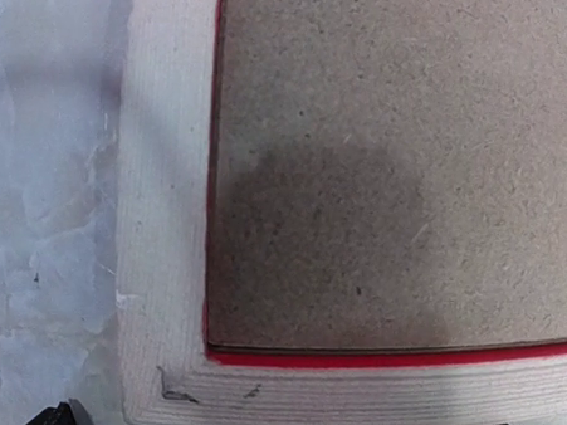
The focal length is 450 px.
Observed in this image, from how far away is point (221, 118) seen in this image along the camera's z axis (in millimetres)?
88

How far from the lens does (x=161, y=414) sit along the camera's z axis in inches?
3.51

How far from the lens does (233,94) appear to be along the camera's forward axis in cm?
8.8

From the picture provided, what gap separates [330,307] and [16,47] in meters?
0.09

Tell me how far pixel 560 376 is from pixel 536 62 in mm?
76

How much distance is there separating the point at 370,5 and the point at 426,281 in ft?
0.20

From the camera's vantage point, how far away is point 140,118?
8.6 cm

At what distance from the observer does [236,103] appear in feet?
0.29

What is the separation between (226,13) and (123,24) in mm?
23

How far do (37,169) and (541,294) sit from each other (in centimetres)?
12.1

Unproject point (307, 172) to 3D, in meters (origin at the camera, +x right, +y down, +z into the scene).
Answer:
(0.005, -0.008, 0.090)

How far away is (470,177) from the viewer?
0.299ft

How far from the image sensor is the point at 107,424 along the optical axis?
0.304 ft

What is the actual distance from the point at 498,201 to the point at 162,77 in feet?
0.25

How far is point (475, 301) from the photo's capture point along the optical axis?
0.306 feet

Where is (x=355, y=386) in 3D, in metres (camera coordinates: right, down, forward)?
(0.015, 0.037, 0.088)

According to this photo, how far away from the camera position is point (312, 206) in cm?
9.0

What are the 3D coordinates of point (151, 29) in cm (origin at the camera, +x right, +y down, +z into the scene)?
(-2.8, -3.9, 8.7)
